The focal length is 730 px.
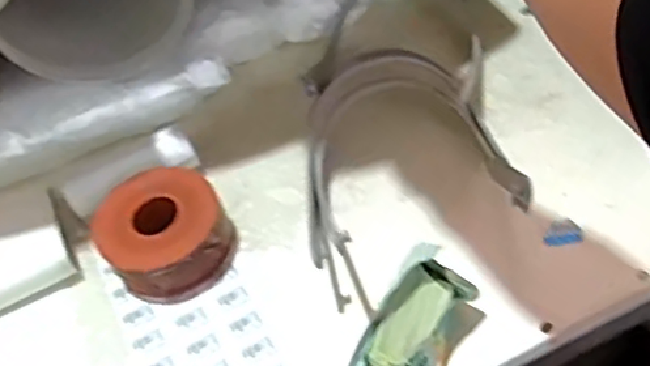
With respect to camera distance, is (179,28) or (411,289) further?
(179,28)

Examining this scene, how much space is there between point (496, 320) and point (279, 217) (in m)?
0.213

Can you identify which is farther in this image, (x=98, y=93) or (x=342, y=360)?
(x=98, y=93)

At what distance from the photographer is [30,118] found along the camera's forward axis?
0.703 meters

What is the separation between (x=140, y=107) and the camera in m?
0.714

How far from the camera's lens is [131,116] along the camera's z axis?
2.336 feet

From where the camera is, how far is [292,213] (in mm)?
655

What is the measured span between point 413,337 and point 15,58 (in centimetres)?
42.1

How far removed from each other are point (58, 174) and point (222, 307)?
21.4 cm

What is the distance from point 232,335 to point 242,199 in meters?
0.133

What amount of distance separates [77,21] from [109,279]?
0.237 meters

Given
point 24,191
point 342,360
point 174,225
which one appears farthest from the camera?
point 24,191

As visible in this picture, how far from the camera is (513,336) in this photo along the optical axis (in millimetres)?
546

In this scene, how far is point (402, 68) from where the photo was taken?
65.7 cm

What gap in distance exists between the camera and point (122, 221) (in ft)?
2.027

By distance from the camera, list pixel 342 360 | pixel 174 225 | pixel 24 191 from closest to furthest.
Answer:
pixel 342 360 → pixel 174 225 → pixel 24 191

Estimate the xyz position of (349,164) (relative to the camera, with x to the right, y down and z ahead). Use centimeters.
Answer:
(2.5, -1.7, 67.5)

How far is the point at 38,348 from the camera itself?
0.616m

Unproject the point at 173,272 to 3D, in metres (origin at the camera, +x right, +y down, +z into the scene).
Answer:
(-0.117, 0.071, 0.603)

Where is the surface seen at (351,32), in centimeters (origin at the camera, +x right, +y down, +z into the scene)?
(2.9, -15.5, 75.4)

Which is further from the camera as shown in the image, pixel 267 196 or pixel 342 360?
pixel 267 196

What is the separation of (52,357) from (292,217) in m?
0.215

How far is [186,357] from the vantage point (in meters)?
0.585
